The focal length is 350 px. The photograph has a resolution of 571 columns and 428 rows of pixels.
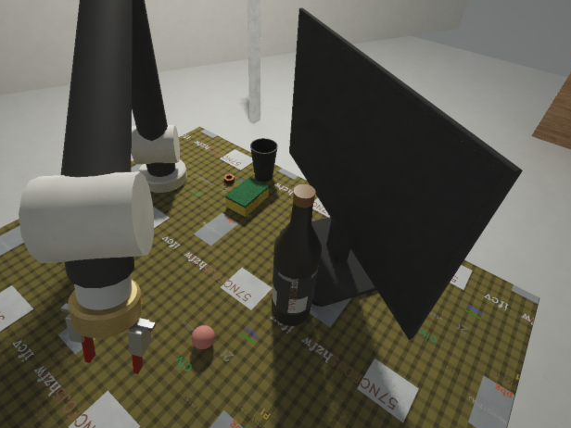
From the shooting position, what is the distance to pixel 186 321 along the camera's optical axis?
653 mm

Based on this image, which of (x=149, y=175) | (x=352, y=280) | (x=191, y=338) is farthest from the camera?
(x=149, y=175)

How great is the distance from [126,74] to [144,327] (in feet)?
1.074

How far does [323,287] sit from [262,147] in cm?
43.0

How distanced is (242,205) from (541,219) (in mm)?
2072

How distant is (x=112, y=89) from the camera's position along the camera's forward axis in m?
0.425

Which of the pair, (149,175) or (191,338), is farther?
(149,175)

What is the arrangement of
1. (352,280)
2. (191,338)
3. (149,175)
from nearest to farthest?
(191,338) → (352,280) → (149,175)

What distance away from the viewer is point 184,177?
930 mm

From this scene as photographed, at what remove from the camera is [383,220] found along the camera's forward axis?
52.8 cm

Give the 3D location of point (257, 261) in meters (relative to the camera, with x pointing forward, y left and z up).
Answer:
(0.763, 0.061, -0.104)

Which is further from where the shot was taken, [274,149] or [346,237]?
[274,149]

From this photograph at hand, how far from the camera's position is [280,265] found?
54.7cm

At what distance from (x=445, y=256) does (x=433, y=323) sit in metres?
0.322

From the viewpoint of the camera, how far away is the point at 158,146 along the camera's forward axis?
83.1cm

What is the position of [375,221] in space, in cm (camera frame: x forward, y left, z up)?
(55.0, -14.3, -1.3)

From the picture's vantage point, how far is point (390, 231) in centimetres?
51.5

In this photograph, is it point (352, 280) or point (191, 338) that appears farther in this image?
point (352, 280)

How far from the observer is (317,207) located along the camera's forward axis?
0.899m

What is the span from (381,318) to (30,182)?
0.598 meters

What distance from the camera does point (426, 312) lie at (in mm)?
476

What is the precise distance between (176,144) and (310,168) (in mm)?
351

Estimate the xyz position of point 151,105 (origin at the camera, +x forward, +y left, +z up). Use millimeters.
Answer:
(779, 297, 241)
